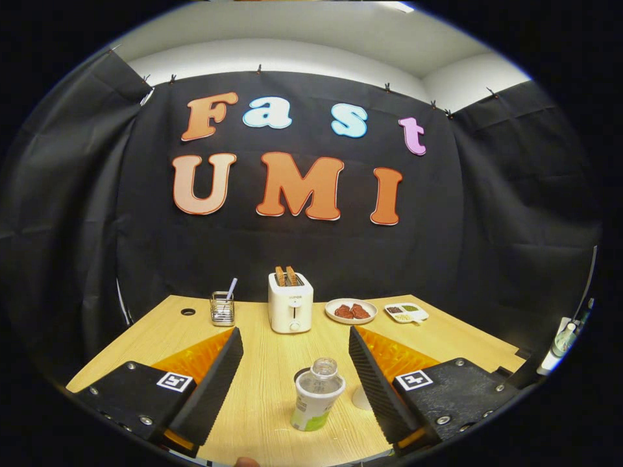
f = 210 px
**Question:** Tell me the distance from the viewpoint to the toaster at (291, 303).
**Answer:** 20.7 in

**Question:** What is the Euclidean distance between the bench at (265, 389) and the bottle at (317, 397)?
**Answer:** 8.7 in

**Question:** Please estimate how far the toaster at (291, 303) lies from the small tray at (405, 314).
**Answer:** 18.4 in

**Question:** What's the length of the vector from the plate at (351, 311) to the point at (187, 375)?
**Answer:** 28.2 in

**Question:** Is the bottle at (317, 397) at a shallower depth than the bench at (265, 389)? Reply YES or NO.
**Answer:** YES

